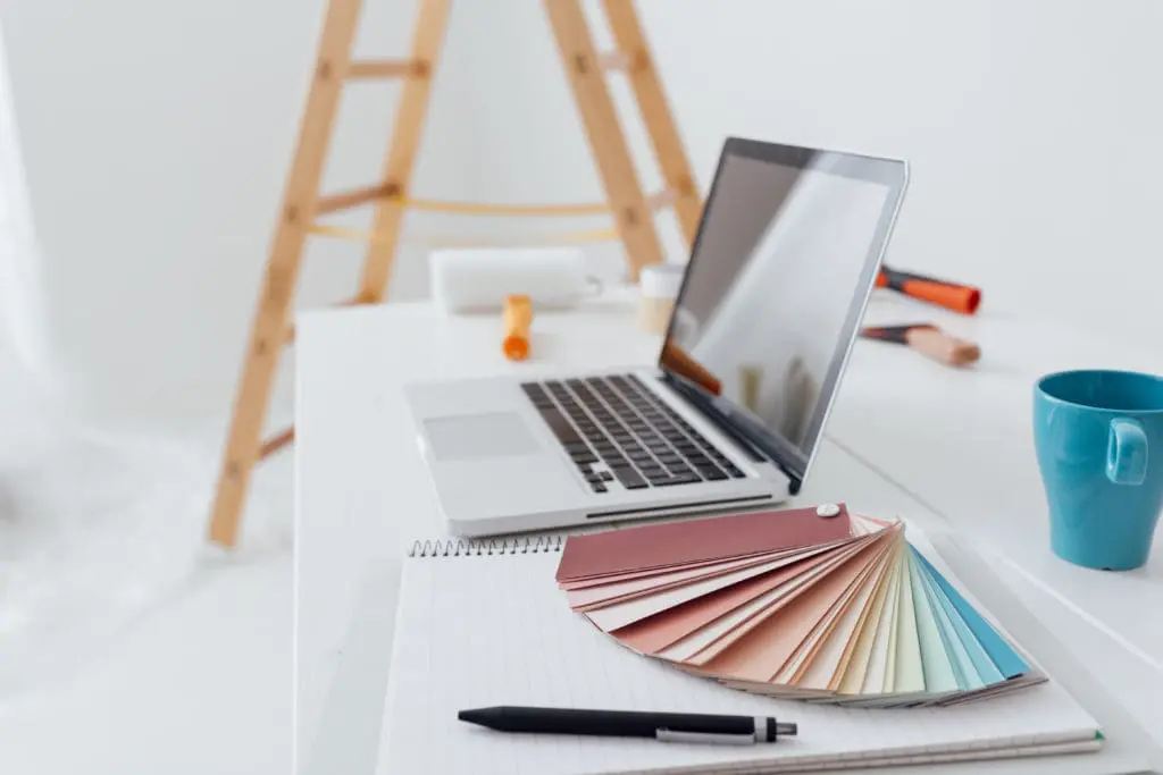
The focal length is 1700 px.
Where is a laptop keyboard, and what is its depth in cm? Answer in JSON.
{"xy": [626, 435], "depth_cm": 106.6}
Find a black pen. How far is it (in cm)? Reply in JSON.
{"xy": [634, 725], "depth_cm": 76.5}
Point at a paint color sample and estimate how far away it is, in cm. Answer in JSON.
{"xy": [791, 609], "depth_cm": 82.7}
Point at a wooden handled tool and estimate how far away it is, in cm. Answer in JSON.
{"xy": [927, 342], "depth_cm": 127.1}
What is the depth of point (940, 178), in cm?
175.9
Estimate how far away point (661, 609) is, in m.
0.83
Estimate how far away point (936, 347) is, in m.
1.26
